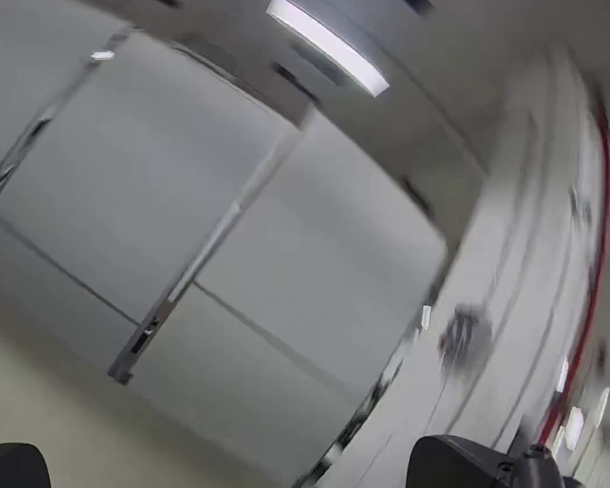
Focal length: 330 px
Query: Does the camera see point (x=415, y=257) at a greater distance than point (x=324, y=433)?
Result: yes
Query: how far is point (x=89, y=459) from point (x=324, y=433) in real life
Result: Just about 4.7 ft.
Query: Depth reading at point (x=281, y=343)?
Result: Somewhere near 5.0 ft.
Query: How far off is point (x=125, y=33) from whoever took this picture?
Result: Looks like 4.5 ft.
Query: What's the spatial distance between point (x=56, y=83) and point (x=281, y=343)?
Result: Straight line: 5.7 ft.
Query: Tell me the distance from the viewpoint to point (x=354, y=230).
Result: It's roughly 5.7 ft from the lens.
